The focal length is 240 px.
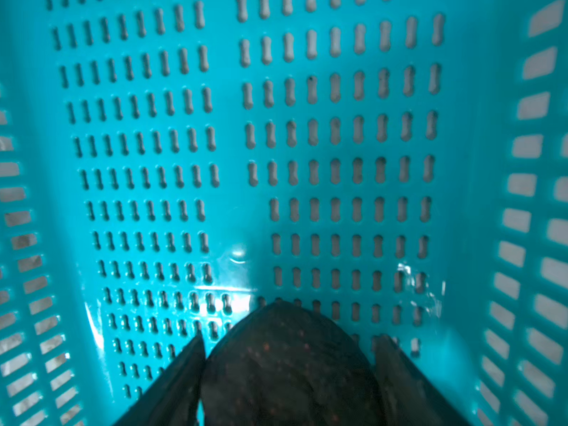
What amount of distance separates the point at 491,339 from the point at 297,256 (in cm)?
8.0

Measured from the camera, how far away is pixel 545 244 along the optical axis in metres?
0.07

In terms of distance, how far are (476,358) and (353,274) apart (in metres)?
0.06

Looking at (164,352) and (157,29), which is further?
(164,352)

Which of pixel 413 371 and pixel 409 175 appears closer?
pixel 413 371

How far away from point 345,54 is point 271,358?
0.339ft

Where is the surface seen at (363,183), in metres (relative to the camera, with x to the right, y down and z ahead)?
(0.033, -0.011, 0.097)

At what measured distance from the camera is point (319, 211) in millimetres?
103

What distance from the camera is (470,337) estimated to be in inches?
3.76

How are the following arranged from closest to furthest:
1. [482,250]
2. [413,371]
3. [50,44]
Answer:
[413,371]
[482,250]
[50,44]

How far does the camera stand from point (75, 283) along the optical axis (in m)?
0.14

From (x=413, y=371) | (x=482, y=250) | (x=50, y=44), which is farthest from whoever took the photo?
(x=50, y=44)

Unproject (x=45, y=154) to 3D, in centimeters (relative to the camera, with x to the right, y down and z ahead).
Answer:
(-11.9, -2.7, 12.3)

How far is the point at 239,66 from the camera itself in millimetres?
98

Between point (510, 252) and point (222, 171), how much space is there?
0.11 m

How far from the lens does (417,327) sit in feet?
0.34

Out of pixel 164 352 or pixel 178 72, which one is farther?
pixel 164 352

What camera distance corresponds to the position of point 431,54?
3.27 inches

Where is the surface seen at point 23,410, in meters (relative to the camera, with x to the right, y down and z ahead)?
(-0.129, 0.092, 0.123)

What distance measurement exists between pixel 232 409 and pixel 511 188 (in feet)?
0.36

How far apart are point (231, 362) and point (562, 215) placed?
10.3 centimetres

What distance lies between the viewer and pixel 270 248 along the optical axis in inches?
4.40

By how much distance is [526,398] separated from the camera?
76mm
